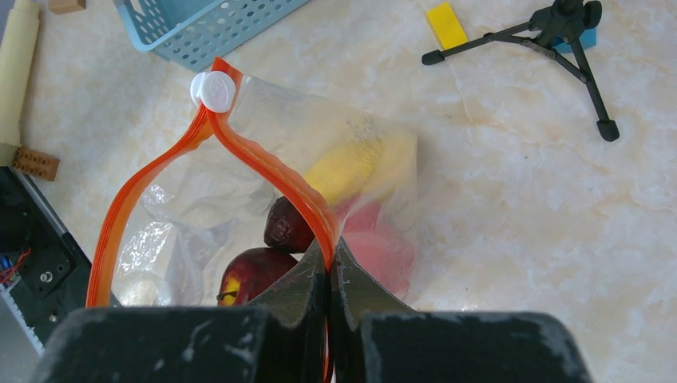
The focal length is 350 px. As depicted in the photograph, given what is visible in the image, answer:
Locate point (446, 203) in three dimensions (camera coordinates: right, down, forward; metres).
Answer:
(0.112, 0.010, 0.358)

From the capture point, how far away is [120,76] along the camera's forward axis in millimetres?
459

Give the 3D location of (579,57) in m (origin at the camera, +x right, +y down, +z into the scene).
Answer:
(0.212, -0.120, 0.300)

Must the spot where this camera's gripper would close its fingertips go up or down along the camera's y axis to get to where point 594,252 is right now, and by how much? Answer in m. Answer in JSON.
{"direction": "down", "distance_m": 0.036}

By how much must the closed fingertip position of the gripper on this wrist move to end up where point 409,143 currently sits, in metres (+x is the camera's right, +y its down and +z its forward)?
(0.078, -0.074, 0.215)

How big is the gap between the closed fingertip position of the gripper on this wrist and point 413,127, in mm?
254

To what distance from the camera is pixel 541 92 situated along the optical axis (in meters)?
0.346

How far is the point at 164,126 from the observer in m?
0.438

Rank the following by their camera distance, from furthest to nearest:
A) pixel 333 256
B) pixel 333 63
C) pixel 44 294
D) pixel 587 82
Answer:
pixel 44 294 > pixel 333 63 > pixel 587 82 > pixel 333 256

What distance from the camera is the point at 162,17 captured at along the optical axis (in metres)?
0.430

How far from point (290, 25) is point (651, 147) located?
397 millimetres

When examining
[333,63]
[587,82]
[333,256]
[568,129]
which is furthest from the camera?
[333,63]

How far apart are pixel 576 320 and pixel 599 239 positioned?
8.0 centimetres

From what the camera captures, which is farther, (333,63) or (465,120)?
(333,63)

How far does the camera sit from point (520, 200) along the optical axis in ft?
1.125

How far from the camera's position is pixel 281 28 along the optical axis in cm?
41.3

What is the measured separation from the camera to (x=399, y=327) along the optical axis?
0.108ft

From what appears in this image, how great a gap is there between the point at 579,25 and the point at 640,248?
0.210 meters

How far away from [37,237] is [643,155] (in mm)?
708

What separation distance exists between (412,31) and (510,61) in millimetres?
108

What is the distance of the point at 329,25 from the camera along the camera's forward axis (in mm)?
400

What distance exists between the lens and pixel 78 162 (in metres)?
0.464

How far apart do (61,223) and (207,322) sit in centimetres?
56.4

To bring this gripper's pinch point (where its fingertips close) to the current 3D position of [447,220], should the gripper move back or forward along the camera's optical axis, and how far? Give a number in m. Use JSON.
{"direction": "forward", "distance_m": 0.208}

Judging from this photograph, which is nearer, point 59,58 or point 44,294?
point 44,294

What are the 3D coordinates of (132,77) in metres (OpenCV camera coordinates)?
(-0.275, -0.154, 0.455)

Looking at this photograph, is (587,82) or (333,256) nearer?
(333,256)
